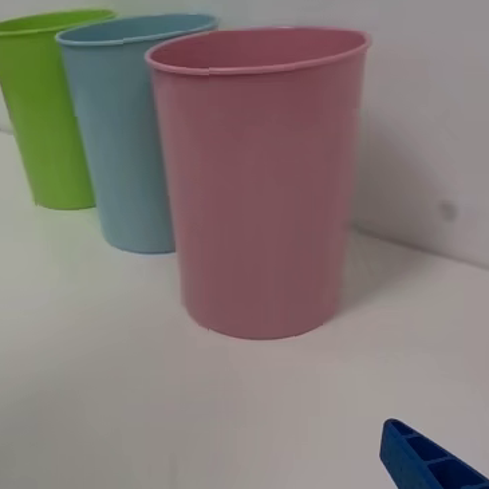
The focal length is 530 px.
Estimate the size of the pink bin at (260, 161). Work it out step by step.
Actual size ≈ 26.4 cm
Opposite edges: (258, 28), (258, 338)
Size in the image = 338 - 28 = 310 px
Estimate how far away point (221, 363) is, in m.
0.43
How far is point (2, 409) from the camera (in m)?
0.41
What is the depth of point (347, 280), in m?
0.51
